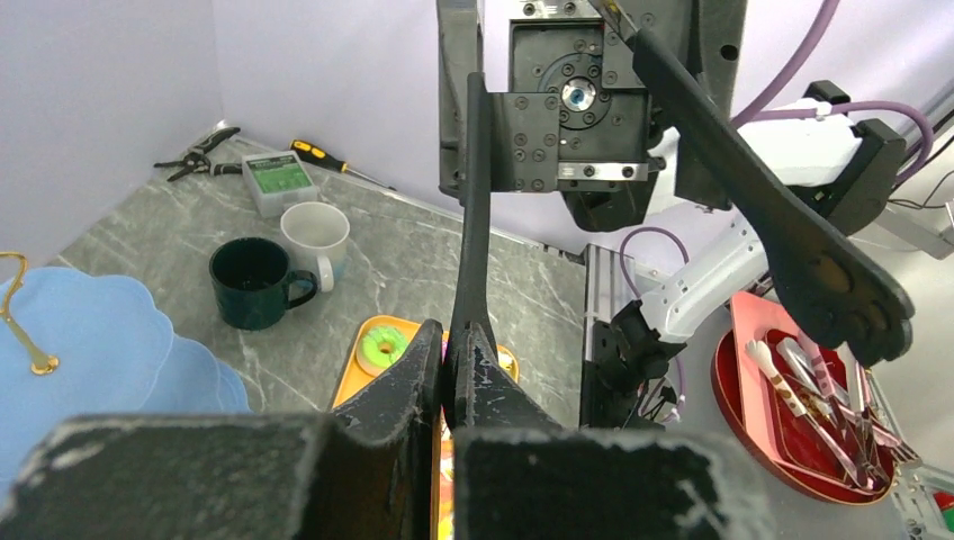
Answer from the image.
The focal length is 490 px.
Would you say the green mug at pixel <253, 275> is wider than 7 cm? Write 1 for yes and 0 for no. 1
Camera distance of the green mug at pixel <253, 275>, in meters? 0.626 m, roughly.
